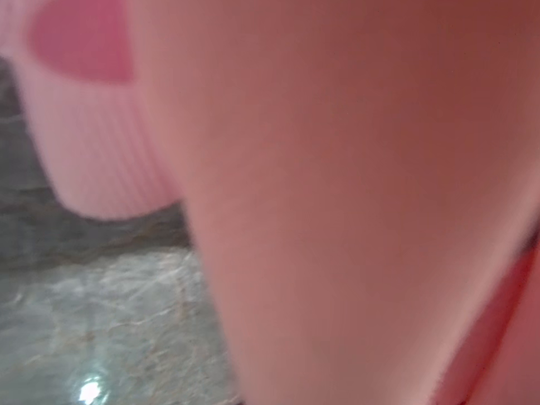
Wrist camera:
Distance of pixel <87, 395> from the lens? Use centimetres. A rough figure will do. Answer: 11 cm.
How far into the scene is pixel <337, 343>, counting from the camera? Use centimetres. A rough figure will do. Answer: 8 cm.
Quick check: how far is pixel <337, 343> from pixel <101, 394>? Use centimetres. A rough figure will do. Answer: 7 cm.
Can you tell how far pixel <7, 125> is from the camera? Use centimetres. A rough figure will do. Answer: 7 cm.
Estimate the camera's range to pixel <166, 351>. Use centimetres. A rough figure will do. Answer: 11 cm.
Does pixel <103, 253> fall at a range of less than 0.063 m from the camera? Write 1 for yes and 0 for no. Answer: 0
